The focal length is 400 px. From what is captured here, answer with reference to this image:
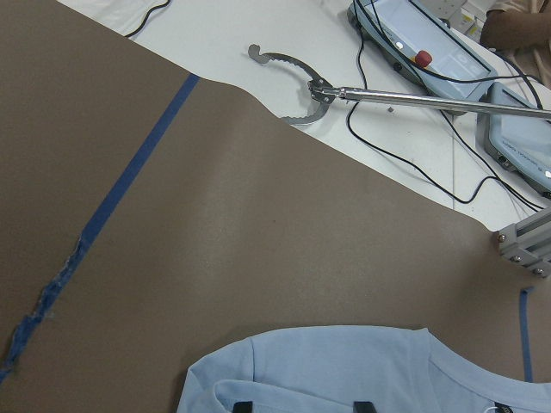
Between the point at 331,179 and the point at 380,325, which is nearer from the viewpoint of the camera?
the point at 380,325

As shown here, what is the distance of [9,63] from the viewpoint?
1.028 ft

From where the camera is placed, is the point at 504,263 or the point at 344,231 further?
the point at 504,263

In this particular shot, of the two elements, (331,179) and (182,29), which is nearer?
(331,179)

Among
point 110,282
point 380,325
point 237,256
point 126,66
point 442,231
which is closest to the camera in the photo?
point 110,282

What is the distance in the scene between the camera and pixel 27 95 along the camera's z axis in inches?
12.03

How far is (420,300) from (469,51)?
2.275 feet

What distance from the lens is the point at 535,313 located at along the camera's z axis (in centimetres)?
41.4

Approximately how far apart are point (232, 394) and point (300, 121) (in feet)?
1.264

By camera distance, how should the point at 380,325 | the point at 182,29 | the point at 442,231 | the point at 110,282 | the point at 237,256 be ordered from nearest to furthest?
1. the point at 110,282
2. the point at 237,256
3. the point at 380,325
4. the point at 442,231
5. the point at 182,29

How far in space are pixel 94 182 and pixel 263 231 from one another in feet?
0.438

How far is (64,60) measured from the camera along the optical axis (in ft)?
1.099

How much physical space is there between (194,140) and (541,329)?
39.3 centimetres

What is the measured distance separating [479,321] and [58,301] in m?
0.356

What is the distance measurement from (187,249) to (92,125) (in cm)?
12.6

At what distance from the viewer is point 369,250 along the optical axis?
1.202 feet

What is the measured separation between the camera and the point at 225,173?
0.344 m

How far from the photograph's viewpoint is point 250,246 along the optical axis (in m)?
0.319

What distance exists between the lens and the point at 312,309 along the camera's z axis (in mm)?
314

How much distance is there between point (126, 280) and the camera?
26.8 centimetres

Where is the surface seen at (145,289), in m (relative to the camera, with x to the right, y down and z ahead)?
(-0.088, 0.055, 0.270)

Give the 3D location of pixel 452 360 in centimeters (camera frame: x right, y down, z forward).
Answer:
(15.1, 13.0, 34.2)

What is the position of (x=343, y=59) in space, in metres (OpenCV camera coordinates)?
(0.116, -0.259, 0.695)
